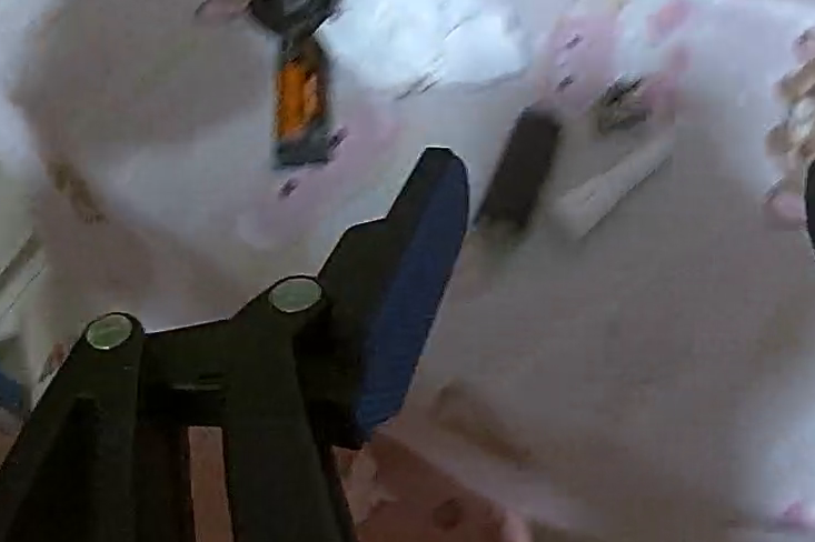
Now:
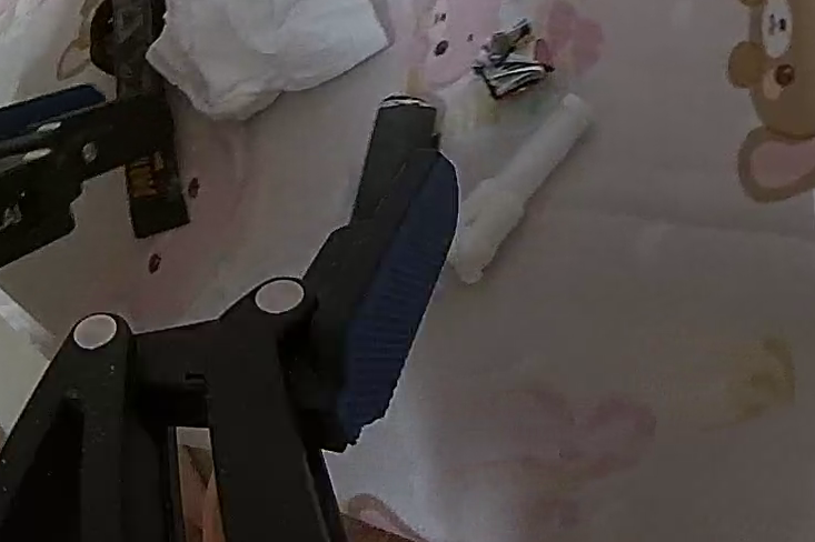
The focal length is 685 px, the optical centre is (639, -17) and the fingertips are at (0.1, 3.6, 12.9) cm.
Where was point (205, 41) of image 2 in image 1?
[381, 33]
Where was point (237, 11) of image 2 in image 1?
[413, 17]
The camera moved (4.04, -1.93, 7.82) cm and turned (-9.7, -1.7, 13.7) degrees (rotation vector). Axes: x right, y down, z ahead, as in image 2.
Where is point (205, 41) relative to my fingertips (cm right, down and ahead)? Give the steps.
In image 1: (381, 33)
Lens distortion: too large to triangulate
Depth by eye ~ 17.1 cm
Right of the camera ~ -12.7 cm
Down from the camera ~ 1.7 cm
Offset = (right, down, depth) - fingertips = (-12.7, 1.7, 17.1) - (0.1, 3.6, 12.9) = (-12.8, -1.9, 4.2) cm
If I closed now, would that point be between the fingertips? no
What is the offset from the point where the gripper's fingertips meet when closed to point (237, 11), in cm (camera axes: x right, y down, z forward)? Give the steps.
In image 1: (413, 17)
Lens distortion: too large to triangulate
Depth by eye ~ 17.2 cm
Right of the camera ~ -11.5 cm
Down from the camera ~ 0.8 cm
Offset = (right, down, depth) - fingertips = (-11.5, 0.8, 17.2) - (0.1, 3.6, 12.9) = (-11.6, -2.8, 4.3) cm
If I closed now, would that point be between the fingertips? no
